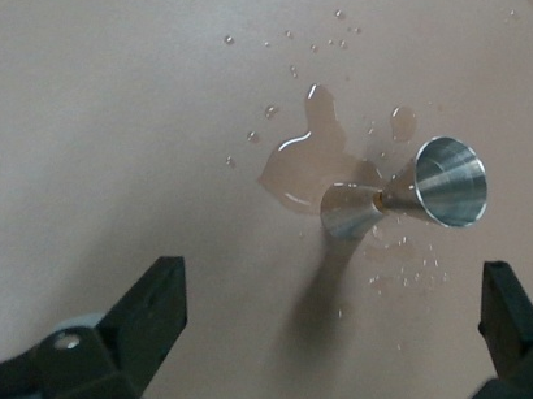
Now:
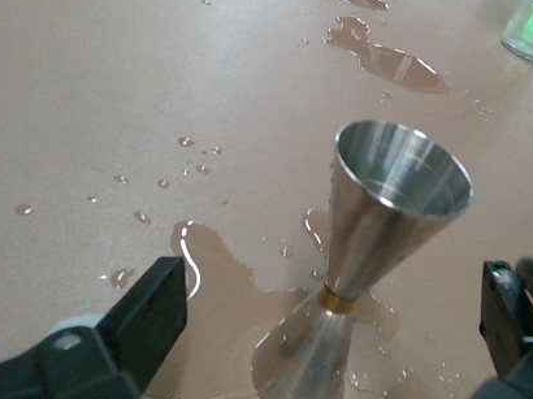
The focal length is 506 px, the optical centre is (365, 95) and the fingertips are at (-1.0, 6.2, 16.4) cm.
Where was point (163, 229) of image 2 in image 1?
[300, 84]
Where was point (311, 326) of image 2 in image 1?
[364, 206]
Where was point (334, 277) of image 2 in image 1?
[387, 193]
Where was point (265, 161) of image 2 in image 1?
[388, 52]
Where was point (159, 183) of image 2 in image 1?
[311, 46]
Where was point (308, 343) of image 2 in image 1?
[359, 210]
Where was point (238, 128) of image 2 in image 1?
[381, 12]
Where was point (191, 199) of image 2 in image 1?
[327, 66]
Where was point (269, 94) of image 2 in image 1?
out of view
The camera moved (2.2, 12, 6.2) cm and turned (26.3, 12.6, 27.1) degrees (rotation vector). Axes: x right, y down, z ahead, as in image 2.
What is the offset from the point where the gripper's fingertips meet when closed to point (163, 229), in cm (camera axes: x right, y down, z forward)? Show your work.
In image 1: (300, 84)
Lens distortion: small
Without the rotation = (300, 84) rotated by (-26.3, -12.6, -27.1) degrees = (233, 398)
Shift in y = 398 - 229 = 169 px
Pixels from centre = 398 - 95 = 303 px
Depth = (focal length × move down - pixels from centre × move ahead) / shift = (506 × 12 - 303 × 6.2) / 169 = (6072 - 1878.6) / 169 = 4193.4 / 169 = 24.8 cm
Right of the camera = (x - centre x) × depth / focal length = (163 - 365) × 24.8 / 506 = -9.9 cm
Down from the camera = (y - centre y) × depth / focal length = (229 - 95) × 24.8 / 506 = 6.6 cm
From the fingertips = (right, down, depth) - fingertips = (-9.9, 6.6, 24.8) - (-1.0, 6.2, 16.4) = (-8.9, 0.4, 8.4) cm
Would closing now pinch that exact spot? no
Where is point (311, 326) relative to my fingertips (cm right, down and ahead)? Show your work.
In image 1: (364, 206)
Lens distortion: small
Without the rotation = (364, 206) rotated by (-26.3, -12.6, -27.1) degrees = (369, 508)
Shift in y = 508 - 326 = 182 px
Pixels from centre = 508 - 95 = 413 px
Depth = (focal length × move down - pixels from centre × move ahead) / shift = (506 × 12 - 413 × 6.2) / 182 = (6072 - 2560.6) / 182 = 3511.4 / 182 = 19.3 cm
Right of the camera = (x - centre x) × depth / focal length = (311 - 365) × 19.3 / 506 = -2.1 cm
Down from the camera = (y - centre y) × depth / focal length = (326 - 95) × 19.3 / 506 = 8.8 cm
From the fingertips = (right, down, depth) - fingertips = (-2.1, 8.8, 19.3) - (-1.0, 6.2, 16.4) = (-1.1, 2.6, 2.9) cm
Would closing now pinch that exact spot? no
